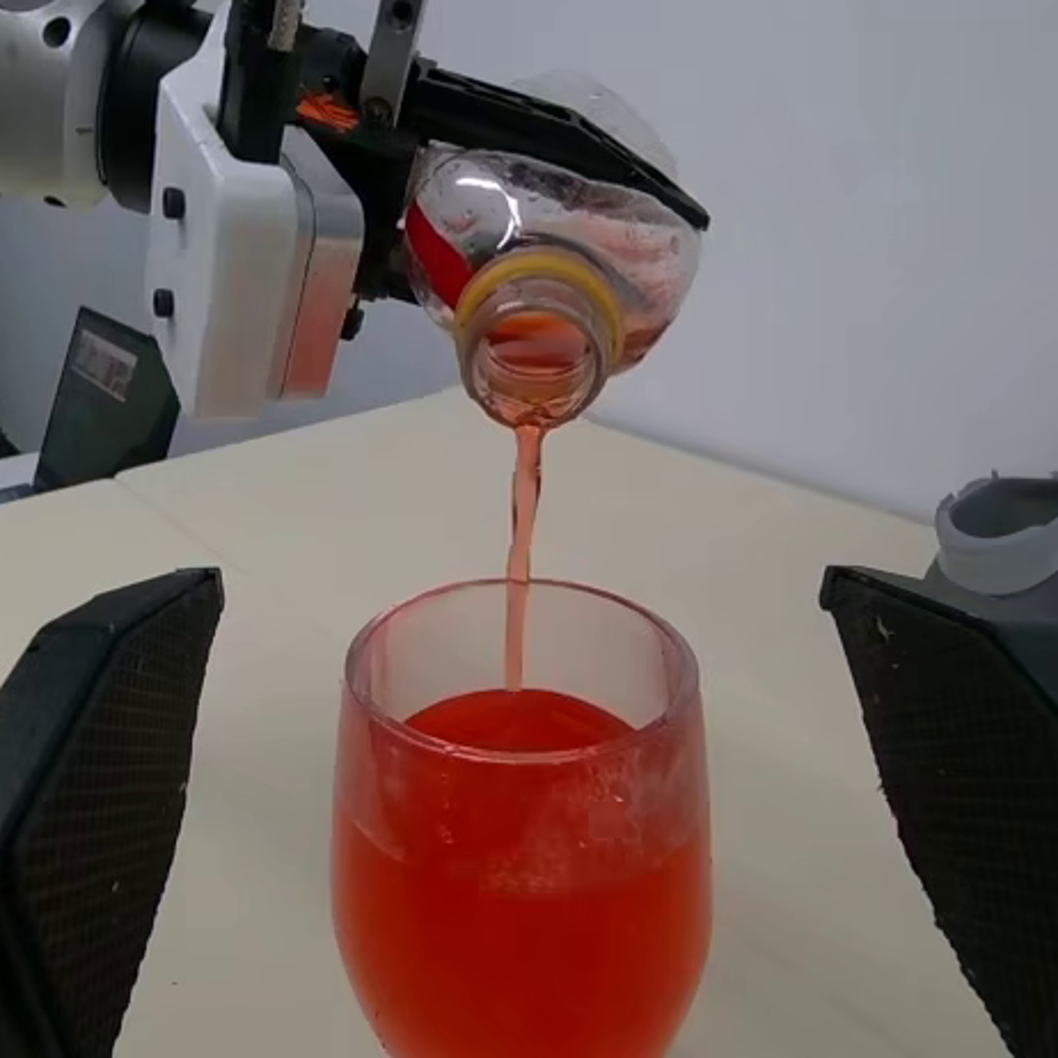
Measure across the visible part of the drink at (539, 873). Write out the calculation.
Actual span ≈ 7.0 cm
Endpoints: (335, 873), (708, 873)
Span in the image = 708 - 335 = 373 px
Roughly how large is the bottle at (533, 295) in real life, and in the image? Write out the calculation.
Actual span ≈ 5.8 cm
Endpoints: (408, 258), (661, 334)
Span in the image = sqrt((661 - 408)^2 + (334 - 258)^2) = 264 px
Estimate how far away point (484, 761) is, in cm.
14.3
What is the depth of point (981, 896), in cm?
7.4
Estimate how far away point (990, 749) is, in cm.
7.3
